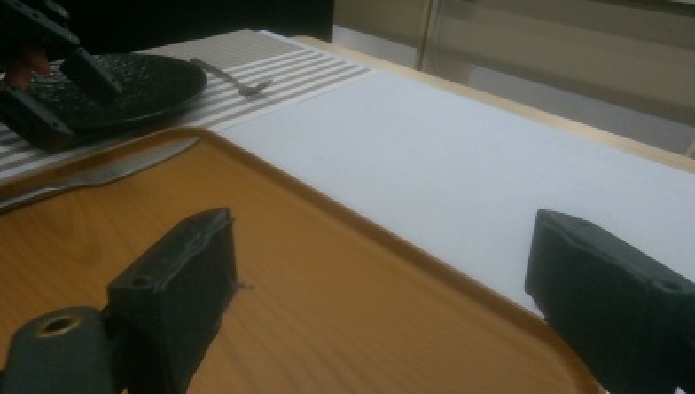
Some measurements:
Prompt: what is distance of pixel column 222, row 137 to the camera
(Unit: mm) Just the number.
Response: 359

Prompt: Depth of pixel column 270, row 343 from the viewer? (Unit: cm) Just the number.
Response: 21

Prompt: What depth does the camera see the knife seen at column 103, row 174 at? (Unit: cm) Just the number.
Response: 31

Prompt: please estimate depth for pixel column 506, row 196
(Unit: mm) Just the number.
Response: 336

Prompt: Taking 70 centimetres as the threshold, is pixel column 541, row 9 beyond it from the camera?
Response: Yes

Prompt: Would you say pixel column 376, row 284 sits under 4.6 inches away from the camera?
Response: No

